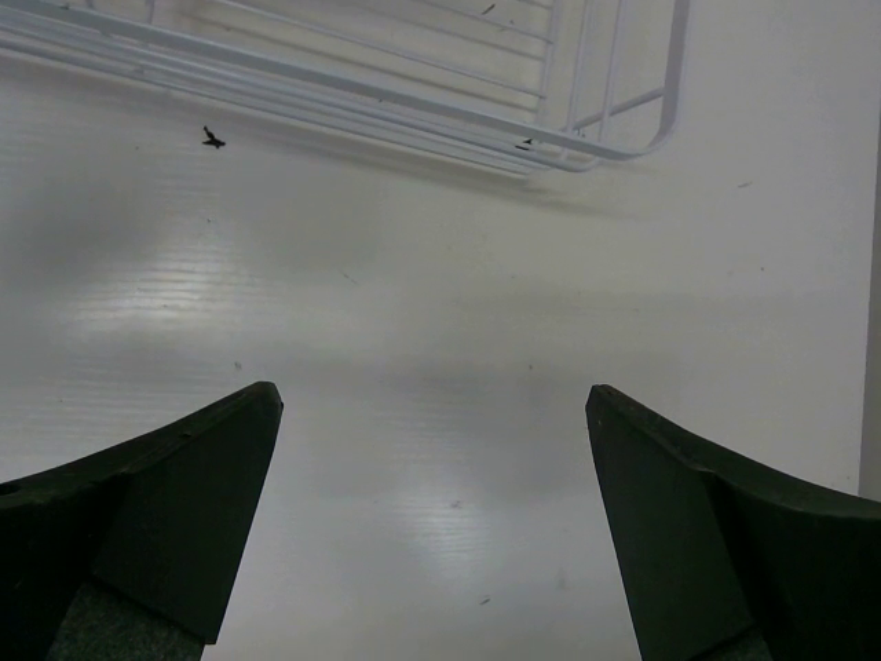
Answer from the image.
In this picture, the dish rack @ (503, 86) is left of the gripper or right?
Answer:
Right.
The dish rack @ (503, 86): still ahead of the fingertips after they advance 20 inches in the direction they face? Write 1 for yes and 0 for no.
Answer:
0
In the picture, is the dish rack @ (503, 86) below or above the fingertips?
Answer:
Above.
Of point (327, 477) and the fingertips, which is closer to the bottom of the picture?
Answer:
Point (327, 477).
